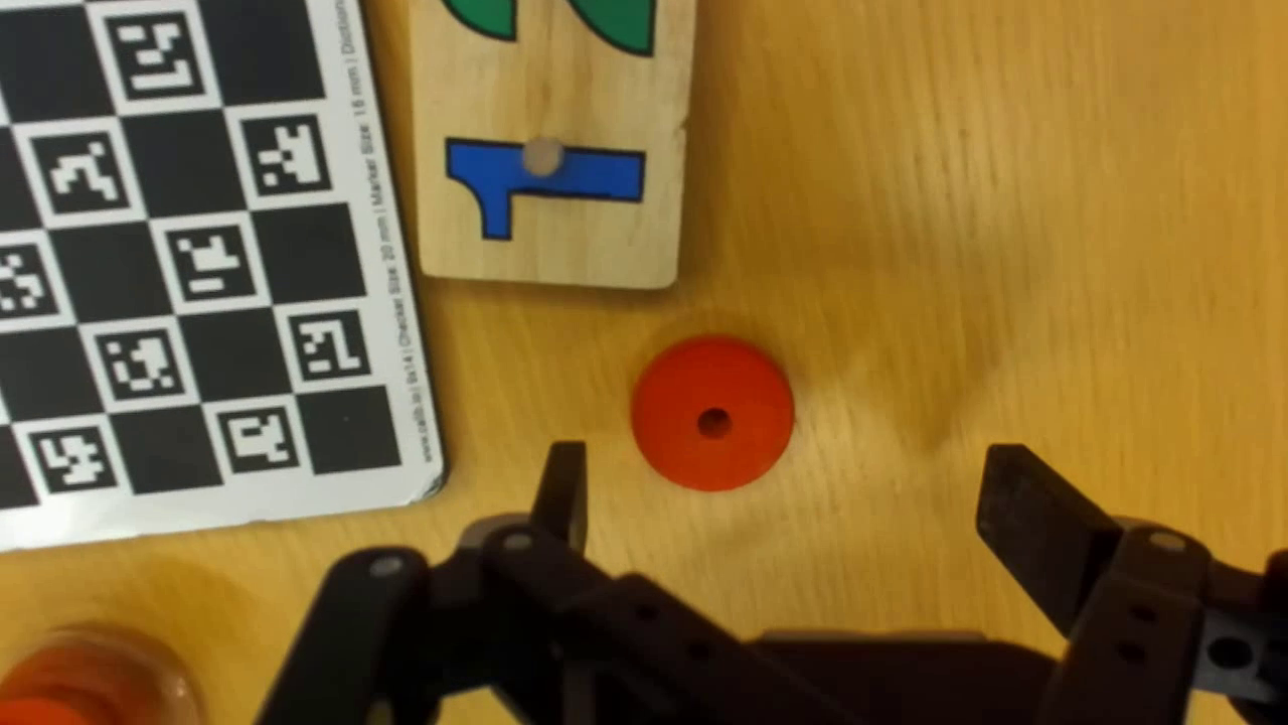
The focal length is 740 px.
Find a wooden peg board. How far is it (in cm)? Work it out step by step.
Position in the image: (566, 71)
Edge pixels: (417, 144), (685, 144)
Size in the image = 685 - 417 = 268 px
True size ≈ 5.3 cm
Depth = focal length × true size / size in the image = 740 × 5.3 / 268 = 14.6 cm
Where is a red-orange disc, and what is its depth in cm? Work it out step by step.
Position in the image: (712, 409)
Edge pixels: (632, 413), (793, 413)
Size in the image = 793 - 632 = 161 px
True size ≈ 3.6 cm
Depth = focal length × true size / size in the image = 740 × 3.6 / 161 = 16.5 cm
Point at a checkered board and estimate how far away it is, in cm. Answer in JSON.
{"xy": [216, 404], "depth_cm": 16.2}
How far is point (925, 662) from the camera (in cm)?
9.2
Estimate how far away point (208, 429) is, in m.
0.163
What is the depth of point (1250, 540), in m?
0.186
